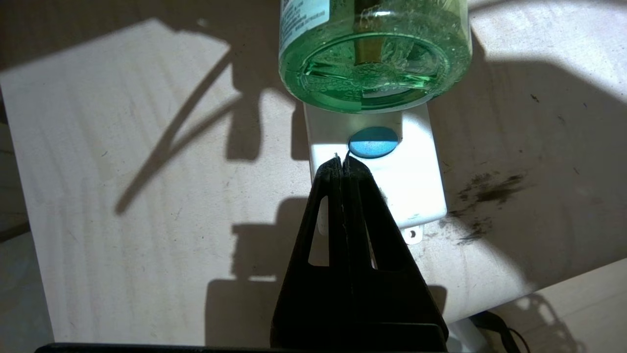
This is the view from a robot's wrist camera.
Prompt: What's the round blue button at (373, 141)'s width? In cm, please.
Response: 1.3

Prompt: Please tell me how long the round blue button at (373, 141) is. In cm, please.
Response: 2.1

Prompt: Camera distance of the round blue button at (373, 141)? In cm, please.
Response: 13.4

